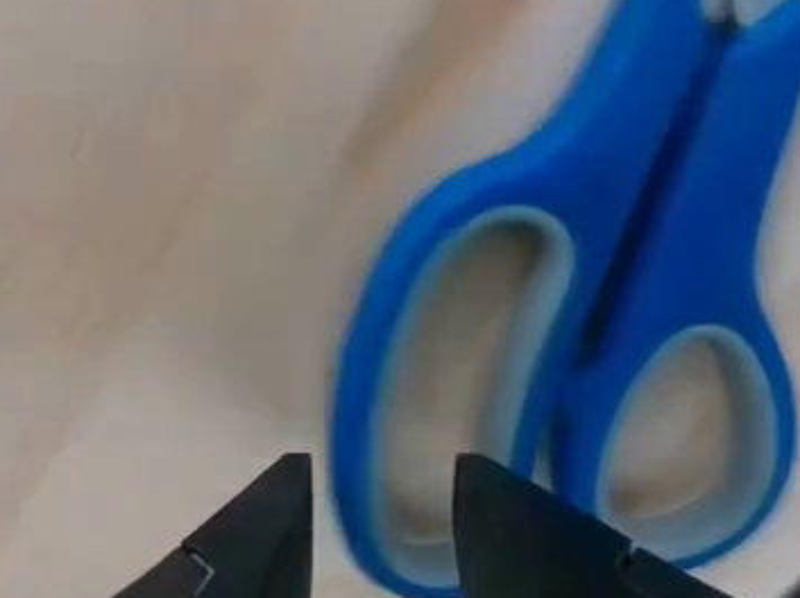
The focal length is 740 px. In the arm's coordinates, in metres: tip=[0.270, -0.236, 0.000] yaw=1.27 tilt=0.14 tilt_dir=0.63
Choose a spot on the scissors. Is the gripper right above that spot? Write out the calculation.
Scissors: pixel (637, 173)
Where the gripper would land: (390, 472)
Offset right in the picture ≈ 0.030 m
Offset up in the picture ≈ 0.046 m
Picture right, in the arm's axes = (cos(yaw), sin(yaw)) = (cos(1.27), sin(1.27)) = (0.296, 0.955)
Picture up, in the arm's axes = (-sin(yaw), cos(yaw)) = (-0.955, 0.296)
Move = offset right × picture right + offset up × picture up = 0.030 × (0.296, 0.955) + 0.046 × (-0.955, 0.296) = (-0.035, 0.042) m
Target = tip + move = (0.270, -0.236) + (-0.035, 0.042) = (0.235, -0.194) m
Distance to move = √((-0.035)² + 0.042²) = 0.055 m
Lined up (within 0.02 m)? 0.055 ≥ 0.02, so no
